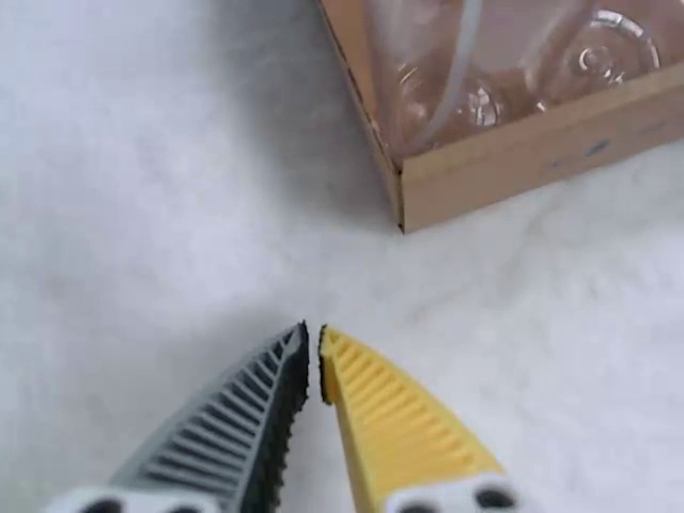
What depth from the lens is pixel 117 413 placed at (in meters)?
0.180

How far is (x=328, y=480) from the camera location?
0.553 feet

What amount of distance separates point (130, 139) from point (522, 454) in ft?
0.627

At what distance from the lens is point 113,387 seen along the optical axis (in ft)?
0.597

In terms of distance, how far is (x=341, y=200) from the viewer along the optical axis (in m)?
0.189

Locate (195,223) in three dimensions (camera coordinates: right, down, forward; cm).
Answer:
(-5.6, -1.2, 19.3)

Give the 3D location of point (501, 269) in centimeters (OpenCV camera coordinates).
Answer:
(6.0, 0.6, 17.5)

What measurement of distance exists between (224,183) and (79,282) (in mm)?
69

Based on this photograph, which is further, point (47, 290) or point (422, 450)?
point (47, 290)

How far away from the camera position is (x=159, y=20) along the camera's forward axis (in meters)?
0.210

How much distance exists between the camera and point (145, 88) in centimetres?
20.6

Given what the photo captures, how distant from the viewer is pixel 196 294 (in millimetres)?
187

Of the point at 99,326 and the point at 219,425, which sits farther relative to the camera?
the point at 99,326

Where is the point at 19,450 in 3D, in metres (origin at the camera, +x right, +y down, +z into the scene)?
(-0.119, 0.074, 0.183)

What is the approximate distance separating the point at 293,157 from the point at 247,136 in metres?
0.021

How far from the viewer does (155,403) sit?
0.589 feet

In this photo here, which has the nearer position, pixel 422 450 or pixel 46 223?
pixel 422 450

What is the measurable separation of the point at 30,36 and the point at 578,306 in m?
0.250

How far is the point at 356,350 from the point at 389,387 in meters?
0.018

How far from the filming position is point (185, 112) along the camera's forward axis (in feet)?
0.664
